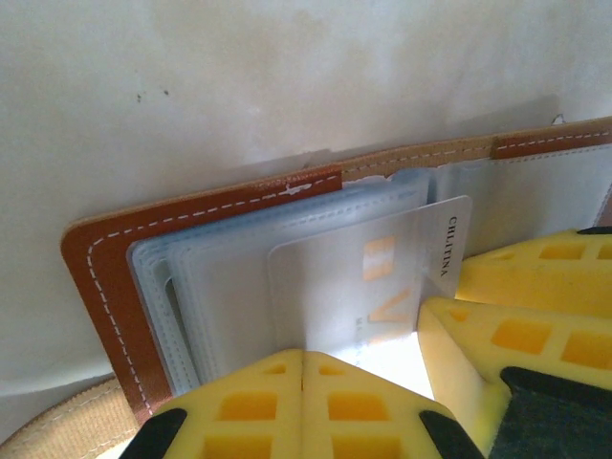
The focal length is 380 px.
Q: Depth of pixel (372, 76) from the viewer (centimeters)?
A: 8.2
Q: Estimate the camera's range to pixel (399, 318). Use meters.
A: 0.104
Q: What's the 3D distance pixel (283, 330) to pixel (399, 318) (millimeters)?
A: 35
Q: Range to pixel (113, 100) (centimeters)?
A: 6.4
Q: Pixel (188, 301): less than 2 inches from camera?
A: No.
